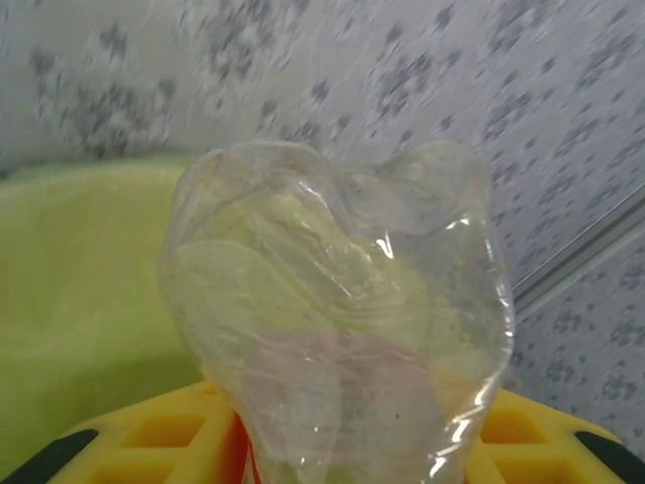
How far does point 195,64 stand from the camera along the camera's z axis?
21.0cm

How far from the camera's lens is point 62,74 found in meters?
0.192

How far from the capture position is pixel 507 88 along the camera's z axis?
305mm

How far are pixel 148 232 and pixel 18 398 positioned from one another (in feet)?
0.365

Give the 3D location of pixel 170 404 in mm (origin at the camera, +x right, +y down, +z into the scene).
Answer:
(-29, 30, 72)

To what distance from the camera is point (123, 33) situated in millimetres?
188

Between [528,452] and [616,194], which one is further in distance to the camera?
[616,194]

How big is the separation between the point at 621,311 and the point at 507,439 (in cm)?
66.8

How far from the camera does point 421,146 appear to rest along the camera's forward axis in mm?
323

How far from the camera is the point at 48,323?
0.621 ft

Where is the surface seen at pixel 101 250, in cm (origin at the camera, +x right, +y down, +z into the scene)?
(-10.7, 0.4, 18.5)

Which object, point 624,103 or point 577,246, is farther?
point 577,246

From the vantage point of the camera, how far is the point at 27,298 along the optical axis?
0.169 m

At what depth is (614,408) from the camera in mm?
598

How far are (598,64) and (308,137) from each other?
0.248m

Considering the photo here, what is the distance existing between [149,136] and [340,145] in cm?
12.9

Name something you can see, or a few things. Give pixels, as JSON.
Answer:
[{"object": "crushed clear bottle", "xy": [338, 304]}]

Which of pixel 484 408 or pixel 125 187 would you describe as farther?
pixel 125 187
